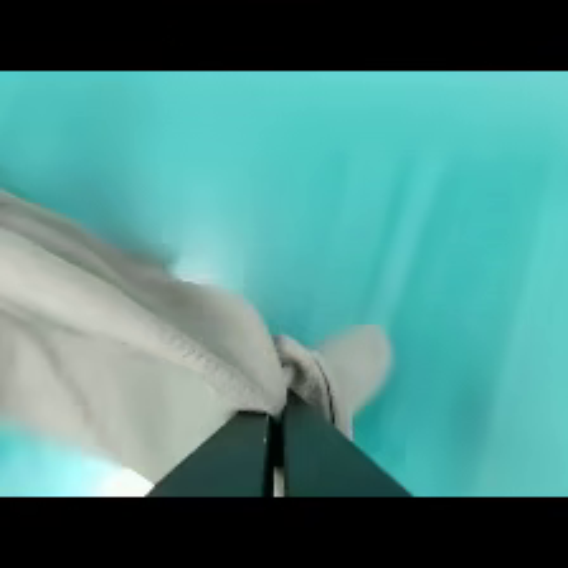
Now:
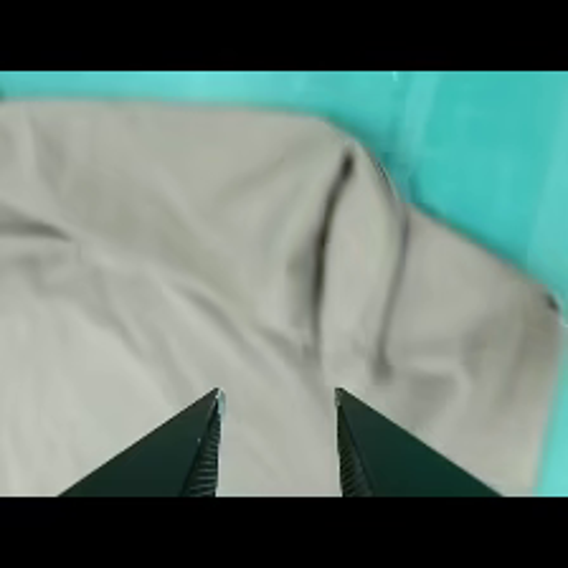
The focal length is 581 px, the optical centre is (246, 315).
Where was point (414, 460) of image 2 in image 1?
on the gripper
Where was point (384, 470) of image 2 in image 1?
on the gripper
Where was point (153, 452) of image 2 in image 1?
on the gripper
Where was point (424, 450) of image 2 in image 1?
on the gripper
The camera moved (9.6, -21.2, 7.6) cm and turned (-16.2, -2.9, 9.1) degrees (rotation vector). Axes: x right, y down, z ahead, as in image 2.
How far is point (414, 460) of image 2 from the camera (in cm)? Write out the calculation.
Match in image 1: it moves with the camera, so can't triangulate
Depth by eye ≈ 11.7 cm
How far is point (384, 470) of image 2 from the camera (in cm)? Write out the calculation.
Match in image 1: it moves with the camera, so can't triangulate
Depth by eye ≈ 11.5 cm
